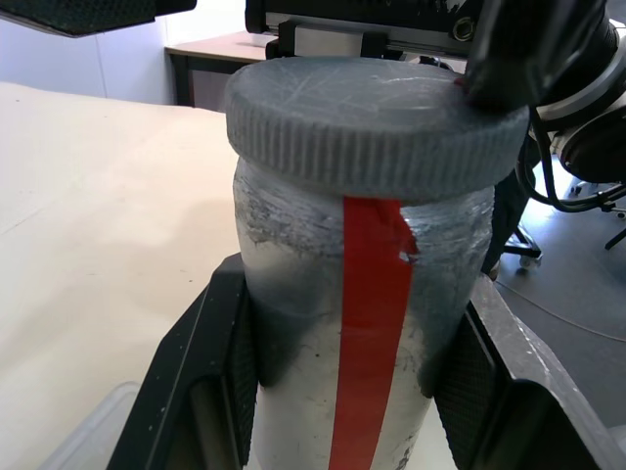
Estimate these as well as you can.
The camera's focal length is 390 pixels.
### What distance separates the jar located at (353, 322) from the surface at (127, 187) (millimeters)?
about 415 mm

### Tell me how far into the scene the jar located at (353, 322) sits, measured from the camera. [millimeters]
about 60 mm

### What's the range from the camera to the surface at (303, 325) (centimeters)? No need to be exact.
about 6 cm

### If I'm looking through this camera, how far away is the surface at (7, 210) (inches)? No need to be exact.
about 14 in

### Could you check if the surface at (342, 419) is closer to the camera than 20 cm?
yes

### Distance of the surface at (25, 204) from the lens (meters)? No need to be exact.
about 0.37 m

